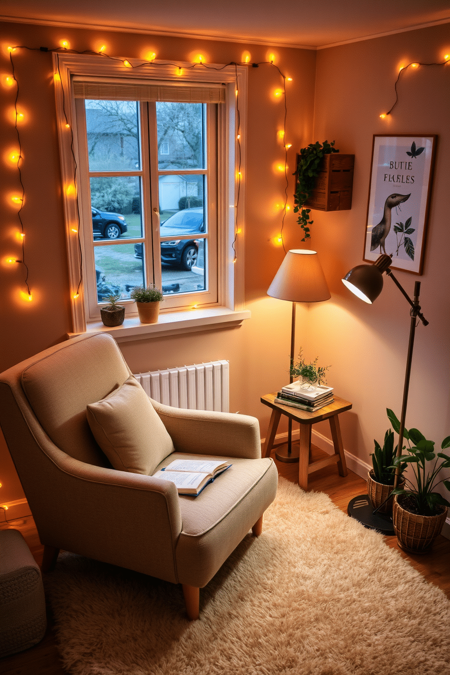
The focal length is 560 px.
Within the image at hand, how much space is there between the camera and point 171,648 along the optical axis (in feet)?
7.20

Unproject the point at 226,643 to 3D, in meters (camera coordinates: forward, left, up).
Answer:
(2.21, 0.00, -1.21)

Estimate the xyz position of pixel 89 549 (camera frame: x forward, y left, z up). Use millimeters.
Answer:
(2410, 580, -907)

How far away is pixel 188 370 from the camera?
3305 millimetres

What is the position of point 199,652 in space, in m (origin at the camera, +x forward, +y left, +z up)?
(2.18, 0.10, -1.22)

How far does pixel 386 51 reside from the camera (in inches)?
113

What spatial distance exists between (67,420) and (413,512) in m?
1.68

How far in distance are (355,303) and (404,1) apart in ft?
5.20

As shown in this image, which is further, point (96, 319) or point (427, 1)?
point (96, 319)

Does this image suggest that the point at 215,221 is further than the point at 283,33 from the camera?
Yes

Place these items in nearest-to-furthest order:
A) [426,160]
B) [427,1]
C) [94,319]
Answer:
1. [427,1]
2. [426,160]
3. [94,319]

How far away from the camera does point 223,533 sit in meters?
2.30

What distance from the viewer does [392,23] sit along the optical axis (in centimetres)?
264

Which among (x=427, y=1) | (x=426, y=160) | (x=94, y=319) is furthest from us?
(x=94, y=319)

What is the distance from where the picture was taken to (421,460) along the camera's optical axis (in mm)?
2709

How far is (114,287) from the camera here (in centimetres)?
328

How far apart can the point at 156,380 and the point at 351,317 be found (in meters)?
1.22

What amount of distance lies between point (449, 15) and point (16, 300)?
94.4 inches

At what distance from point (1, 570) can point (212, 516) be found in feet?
2.75

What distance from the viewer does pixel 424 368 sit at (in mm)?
2883

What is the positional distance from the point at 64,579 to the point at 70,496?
49 cm

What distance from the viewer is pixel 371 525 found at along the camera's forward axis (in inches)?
115
